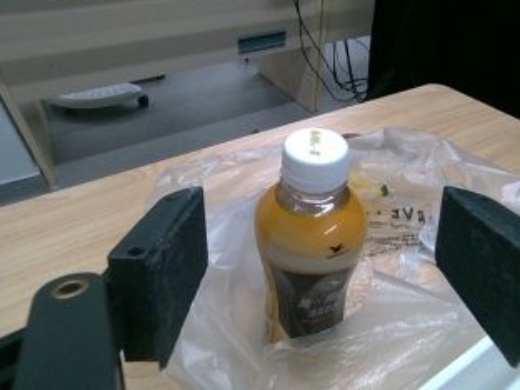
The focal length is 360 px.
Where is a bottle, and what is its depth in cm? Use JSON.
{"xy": [310, 217], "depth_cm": 16.5}
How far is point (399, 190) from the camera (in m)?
0.340
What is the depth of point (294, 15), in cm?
144.5
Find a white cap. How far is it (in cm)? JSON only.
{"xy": [315, 159], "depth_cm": 15.3}
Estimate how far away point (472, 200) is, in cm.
9.0
